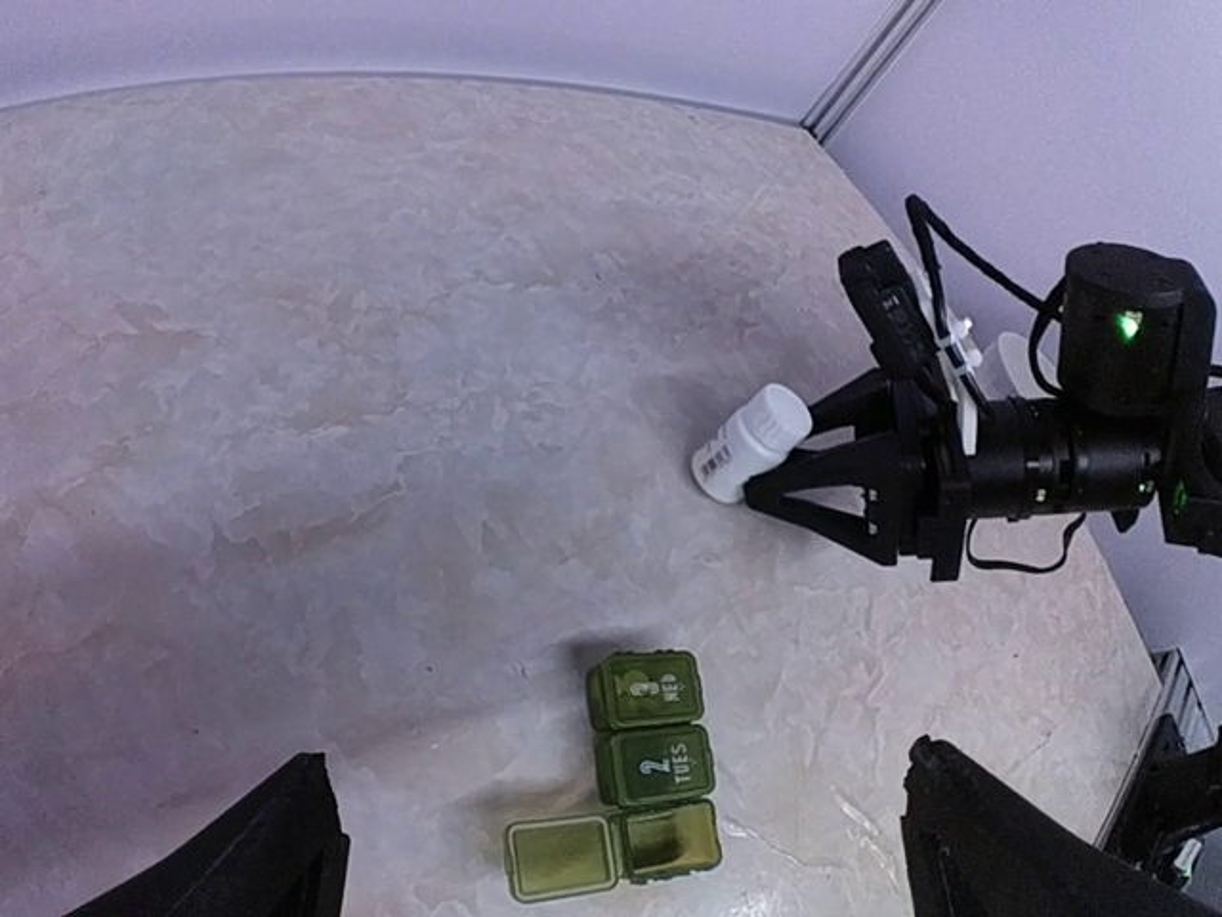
- Exchanging the lid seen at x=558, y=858 with the small white bottle seen at x=770, y=425, does the small white bottle seen at x=770, y=425 travel toward the image's right or left side?
- Left.
- If you scanned the image starting at its right edge, which would you reach last, the small white bottle seen at x=770, y=425 or the lid?
- The lid.
- In standard image coordinates, where y grows downward, which of the small white bottle seen at x=770, y=425 or the lid has the larger y value?
- The lid.
- Ranked by vertical place in the image, with rank 1 nearest the top edge, which of the lid or the small white bottle seen at x=770, y=425 has the lower-numbered rank?
- The small white bottle.
- A shout from the camera bounces off each object. Which of the small white bottle seen at x=770, y=425 or the lid sends its echo back quicker?
- The lid.
- To bring the camera into contact with one of the small white bottle seen at x=770, y=425 or the lid, which needs more travel?
- The small white bottle.
